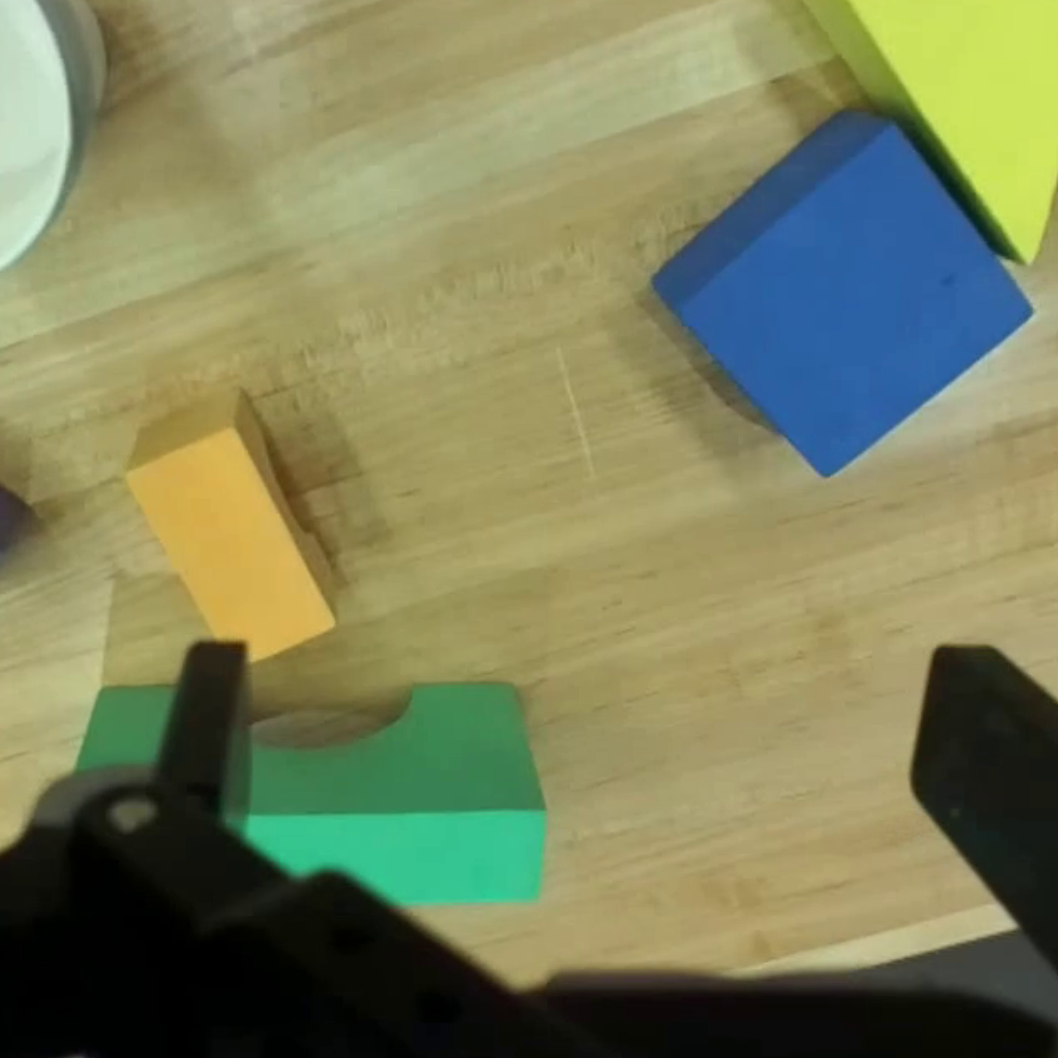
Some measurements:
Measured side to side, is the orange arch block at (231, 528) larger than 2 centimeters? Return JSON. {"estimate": true}
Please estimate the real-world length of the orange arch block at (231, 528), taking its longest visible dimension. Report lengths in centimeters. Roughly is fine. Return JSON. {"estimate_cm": 8}
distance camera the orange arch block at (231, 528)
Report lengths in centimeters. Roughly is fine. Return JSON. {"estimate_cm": 38}
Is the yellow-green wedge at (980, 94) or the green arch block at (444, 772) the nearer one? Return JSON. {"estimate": "yellow-green wedge"}
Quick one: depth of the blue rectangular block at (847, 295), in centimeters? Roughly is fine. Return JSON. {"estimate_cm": 35}
